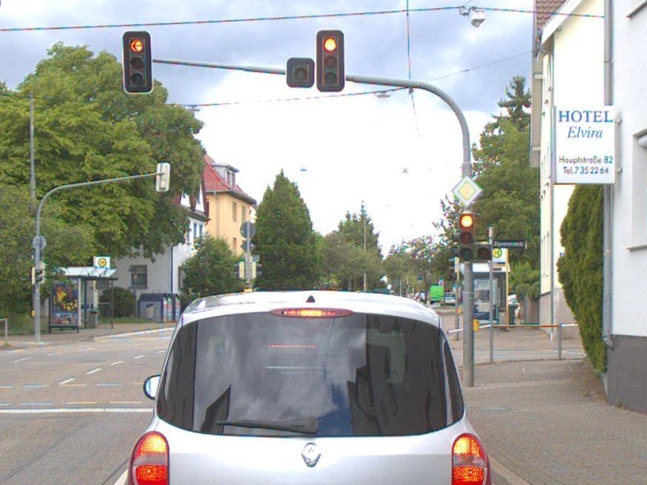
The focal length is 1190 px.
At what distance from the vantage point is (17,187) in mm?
61808

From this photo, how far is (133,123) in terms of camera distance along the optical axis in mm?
63947

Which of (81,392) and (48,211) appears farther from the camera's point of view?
(48,211)

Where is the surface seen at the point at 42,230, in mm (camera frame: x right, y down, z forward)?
(-11755, -471, 49959)

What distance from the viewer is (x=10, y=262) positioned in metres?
48.6

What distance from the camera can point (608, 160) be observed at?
1616 cm

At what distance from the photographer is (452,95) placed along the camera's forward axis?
21723mm

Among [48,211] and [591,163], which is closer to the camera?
[591,163]

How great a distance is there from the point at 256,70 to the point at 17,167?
41.5 meters

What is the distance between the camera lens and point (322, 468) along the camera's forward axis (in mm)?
4678

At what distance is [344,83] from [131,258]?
5905cm

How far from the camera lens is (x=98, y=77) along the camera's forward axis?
224 feet

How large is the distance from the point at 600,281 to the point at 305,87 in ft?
22.8

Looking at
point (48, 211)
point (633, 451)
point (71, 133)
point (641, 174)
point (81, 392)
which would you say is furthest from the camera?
point (71, 133)

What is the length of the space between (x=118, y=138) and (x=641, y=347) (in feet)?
169

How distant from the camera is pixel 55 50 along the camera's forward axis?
7295 cm

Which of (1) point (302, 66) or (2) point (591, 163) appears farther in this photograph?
(1) point (302, 66)

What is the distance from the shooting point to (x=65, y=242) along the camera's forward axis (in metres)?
50.6

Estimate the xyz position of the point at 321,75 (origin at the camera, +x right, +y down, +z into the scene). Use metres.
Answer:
(-0.04, -2.84, 21.47)

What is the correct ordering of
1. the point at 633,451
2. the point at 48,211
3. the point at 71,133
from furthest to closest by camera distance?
the point at 71,133
the point at 48,211
the point at 633,451

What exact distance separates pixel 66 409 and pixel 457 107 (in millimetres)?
8838

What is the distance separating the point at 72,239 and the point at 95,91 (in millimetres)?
18692

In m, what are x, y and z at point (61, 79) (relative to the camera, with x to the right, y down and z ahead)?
(-15.12, -8.92, 69.18)
